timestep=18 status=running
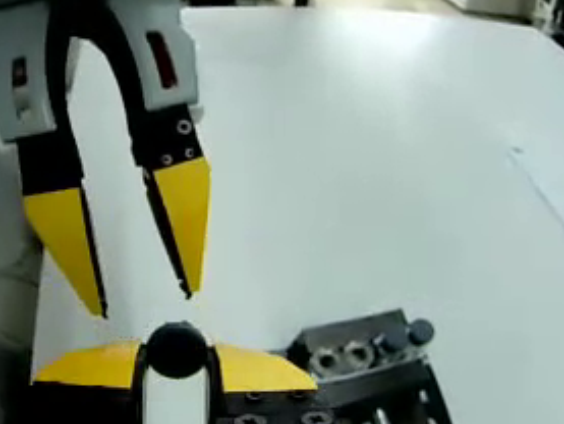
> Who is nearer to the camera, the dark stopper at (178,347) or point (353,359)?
The dark stopper at (178,347)
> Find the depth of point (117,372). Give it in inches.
About 3.4 in
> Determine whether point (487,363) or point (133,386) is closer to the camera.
Point (133,386)
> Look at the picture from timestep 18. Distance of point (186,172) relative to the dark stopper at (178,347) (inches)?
About 2.5 in
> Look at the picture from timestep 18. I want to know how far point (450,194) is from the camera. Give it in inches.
About 18.9 in
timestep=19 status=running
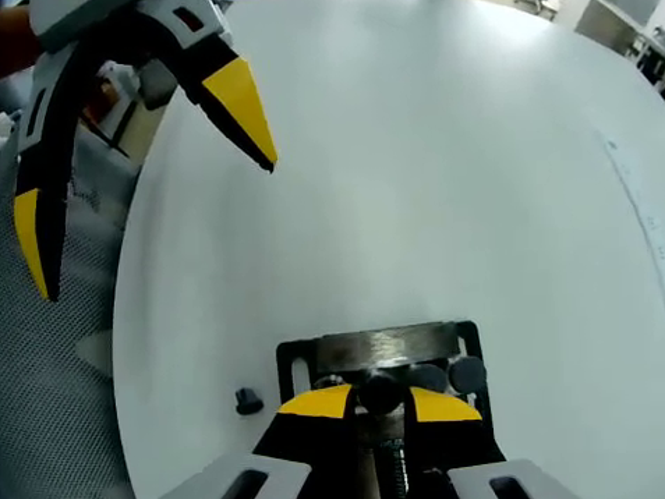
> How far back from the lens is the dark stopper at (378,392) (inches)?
About 4.6 in
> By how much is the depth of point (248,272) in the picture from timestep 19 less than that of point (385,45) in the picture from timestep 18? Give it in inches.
20.8 in
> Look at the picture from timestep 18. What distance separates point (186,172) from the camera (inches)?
About 6.0 in
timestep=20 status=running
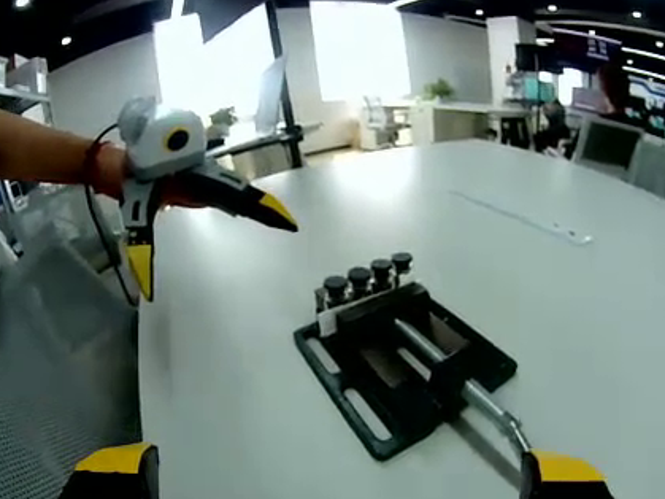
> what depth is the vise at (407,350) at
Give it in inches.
About 9.5 in
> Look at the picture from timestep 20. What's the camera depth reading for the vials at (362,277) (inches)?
About 10.7 in
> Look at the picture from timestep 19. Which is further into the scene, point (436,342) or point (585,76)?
Point (585,76)
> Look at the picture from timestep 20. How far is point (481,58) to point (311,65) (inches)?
About 132.6 in
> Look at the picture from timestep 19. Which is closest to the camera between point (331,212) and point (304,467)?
Point (304,467)
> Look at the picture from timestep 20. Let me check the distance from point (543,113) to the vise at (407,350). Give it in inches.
About 174.5 in
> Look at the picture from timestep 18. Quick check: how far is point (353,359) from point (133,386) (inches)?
About 8.3 in
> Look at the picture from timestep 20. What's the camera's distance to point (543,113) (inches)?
About 132.6 in
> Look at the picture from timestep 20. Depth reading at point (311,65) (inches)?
About 175.3 in
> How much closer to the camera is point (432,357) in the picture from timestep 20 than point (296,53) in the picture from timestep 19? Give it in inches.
4.4 in
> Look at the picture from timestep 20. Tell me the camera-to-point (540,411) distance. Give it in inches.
About 7.7 in
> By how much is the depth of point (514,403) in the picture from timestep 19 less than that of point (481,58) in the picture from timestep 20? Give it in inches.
201.0 in
